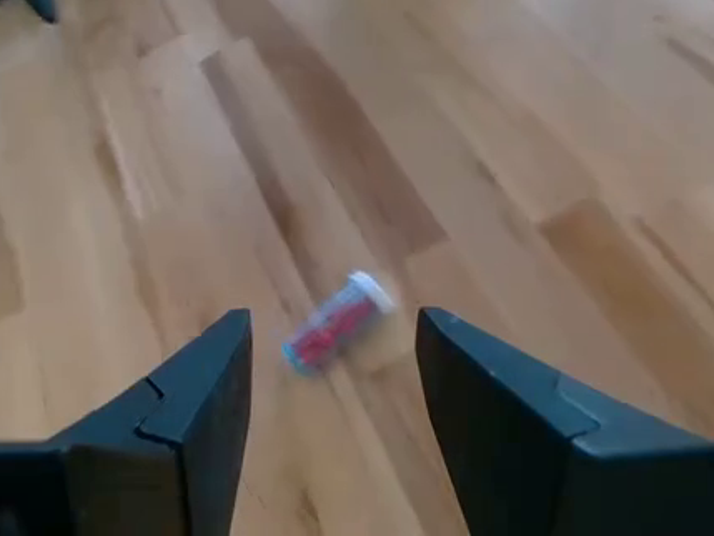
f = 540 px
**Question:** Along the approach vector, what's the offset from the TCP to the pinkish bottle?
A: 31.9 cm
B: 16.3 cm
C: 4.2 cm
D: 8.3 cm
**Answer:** B

